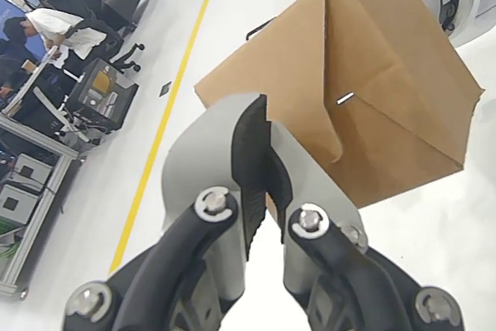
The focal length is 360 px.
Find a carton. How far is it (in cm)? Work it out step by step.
Location: (387, 87)
Endpoints: (279, 14), (425, 184)
Apparent size = √((425 - 279)² + (184 - 14)²) = 224 px
Physical size ≈ 8.4 cm
Distance = focal length × physical size / apparent size = 360 × 8.4 / 224 = 13.5 cm
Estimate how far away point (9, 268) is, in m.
2.469
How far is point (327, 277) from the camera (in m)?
0.078
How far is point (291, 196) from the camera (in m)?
0.101
